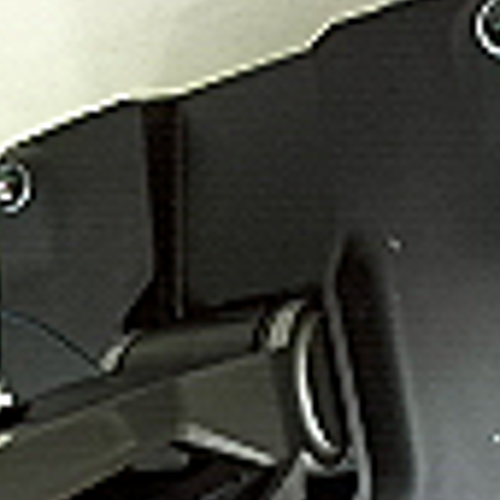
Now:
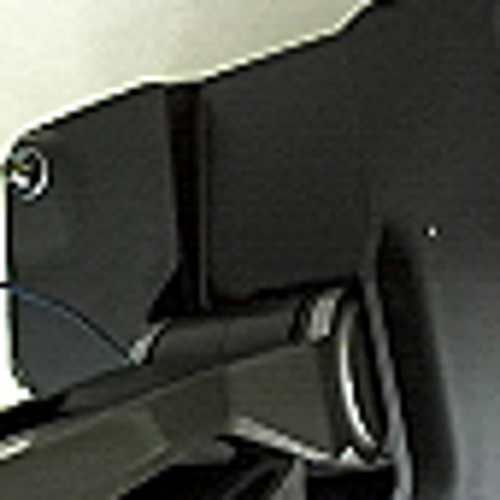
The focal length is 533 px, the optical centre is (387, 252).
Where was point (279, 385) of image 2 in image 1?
[234, 395]
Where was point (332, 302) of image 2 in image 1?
[291, 315]
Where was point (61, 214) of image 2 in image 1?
[43, 226]
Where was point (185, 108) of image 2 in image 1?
[161, 125]
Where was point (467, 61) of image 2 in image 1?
[426, 80]
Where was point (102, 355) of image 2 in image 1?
[74, 366]
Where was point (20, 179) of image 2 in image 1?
[2, 192]
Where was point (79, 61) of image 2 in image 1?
[67, 74]
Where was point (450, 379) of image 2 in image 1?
[409, 387]
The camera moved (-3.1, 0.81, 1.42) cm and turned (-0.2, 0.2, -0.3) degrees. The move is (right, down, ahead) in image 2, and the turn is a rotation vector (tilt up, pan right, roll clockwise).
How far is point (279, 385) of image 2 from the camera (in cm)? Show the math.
In image 1: (234, 395)
Lens distortion: small
Corrected for the turn = (234, 395) rotated by (0.2, -0.2, 0.3) degrees = (231, 392)
Shift in x = 231 - 279 = -48 px
Pixels from centre = 231 - 387 = -156 px
Depth = (focal length * move right - pixels from centre * move ahead) / shift = (533 * (-3.1) - (-156) * 1.42) / (-48) = (-1652.3 - (-221.52)) / (-48) = -1430.78 / (-48) = 29.8 cm
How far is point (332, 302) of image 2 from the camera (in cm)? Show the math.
In image 1: (291, 315)
Lens distortion: small
Corrected for the turn = (291, 315) rotated by (0.2, -0.2, 0.3) degrees = (289, 313)
Shift in x = 289 - 332 = -43 px
Pixels from centre = 289 - 387 = -98 px
Depth = (focal length * move right - pixels from centre * move ahead) / shift = (533 * (-3.1) - (-98) * 1.42) / (-43) = (-1652.3 - (-139.16)) / (-43) = -1513.14 / (-43) = 35.2 cm
